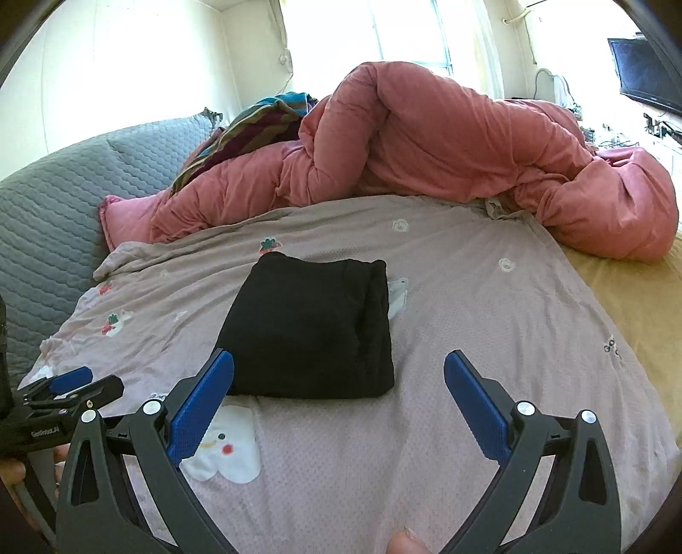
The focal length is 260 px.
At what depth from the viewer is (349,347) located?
0.240 meters

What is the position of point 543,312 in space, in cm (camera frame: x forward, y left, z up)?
(26.1, -26.4, -4.1)

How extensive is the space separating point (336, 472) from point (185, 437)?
166mm

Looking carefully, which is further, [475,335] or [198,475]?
[475,335]

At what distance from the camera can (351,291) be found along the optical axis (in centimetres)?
31.9

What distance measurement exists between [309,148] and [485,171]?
0.413 m

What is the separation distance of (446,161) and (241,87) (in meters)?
2.851

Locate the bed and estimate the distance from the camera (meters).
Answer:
[462,284], 0.346 meters

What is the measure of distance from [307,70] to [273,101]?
2109 mm

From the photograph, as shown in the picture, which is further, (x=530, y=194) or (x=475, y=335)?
(x=530, y=194)

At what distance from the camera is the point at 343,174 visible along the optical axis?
1.875 feet

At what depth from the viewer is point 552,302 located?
26.6 centimetres

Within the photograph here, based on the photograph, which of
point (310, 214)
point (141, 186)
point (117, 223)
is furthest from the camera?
point (141, 186)

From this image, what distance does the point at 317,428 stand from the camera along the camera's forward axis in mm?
217

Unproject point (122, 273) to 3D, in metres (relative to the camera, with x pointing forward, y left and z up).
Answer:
(0.625, 0.690, 0.022)

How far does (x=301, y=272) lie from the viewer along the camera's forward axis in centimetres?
37.3

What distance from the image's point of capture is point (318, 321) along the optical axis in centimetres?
27.0

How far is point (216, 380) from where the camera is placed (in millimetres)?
91
